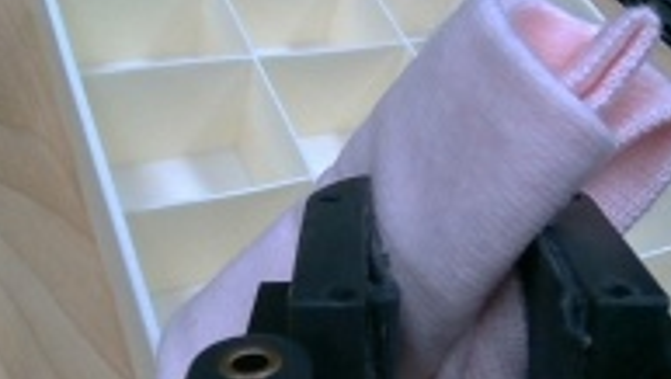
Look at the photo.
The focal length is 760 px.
For the point at x=401, y=231 versus the point at x=109, y=339, the deeper object is the point at x=109, y=339.
The point at x=429, y=259 sits 8.9 cm from the camera.
The distance from the camera to the point at x=147, y=147 is 28.4 cm.
The straight-line distance between the point at x=130, y=85 and the point at x=401, y=231 is 18.8 cm.
The depth at the point at x=491, y=279 is 8.8 cm.
Relative to the camera, the point at x=130, y=85 sits at a depth of 25.8 cm.
